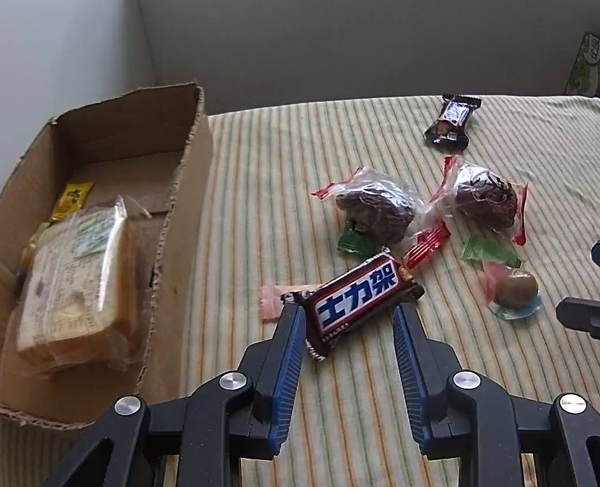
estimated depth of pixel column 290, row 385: 3 inches.
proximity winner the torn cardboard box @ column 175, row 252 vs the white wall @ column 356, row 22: The torn cardboard box.
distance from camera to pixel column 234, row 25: 24 inches.
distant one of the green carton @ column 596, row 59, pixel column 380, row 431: The green carton @ column 596, row 59.
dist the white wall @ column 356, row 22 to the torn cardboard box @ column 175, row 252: 26 inches.
